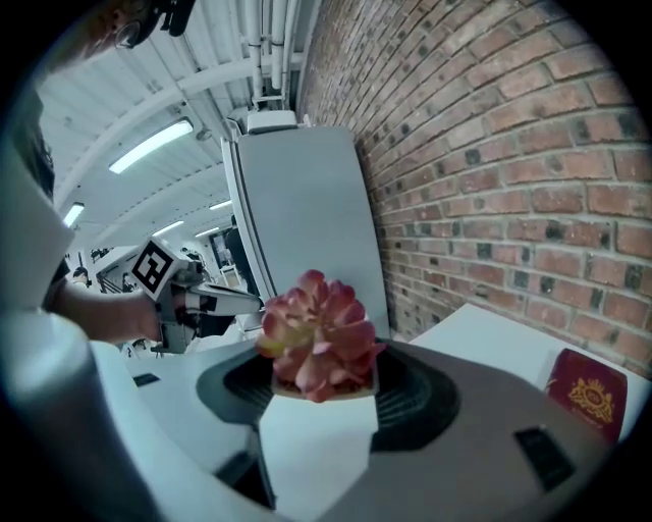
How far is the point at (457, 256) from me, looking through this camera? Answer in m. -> About 0.380 metres.
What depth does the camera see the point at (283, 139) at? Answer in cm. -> About 51.4 centimetres.
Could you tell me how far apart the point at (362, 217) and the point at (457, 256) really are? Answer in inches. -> About 15.9 inches.
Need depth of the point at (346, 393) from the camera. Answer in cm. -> About 6.1 centimetres.
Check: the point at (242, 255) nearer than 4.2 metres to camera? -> Yes.
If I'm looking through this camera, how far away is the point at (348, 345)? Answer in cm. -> About 6.8 centimetres.
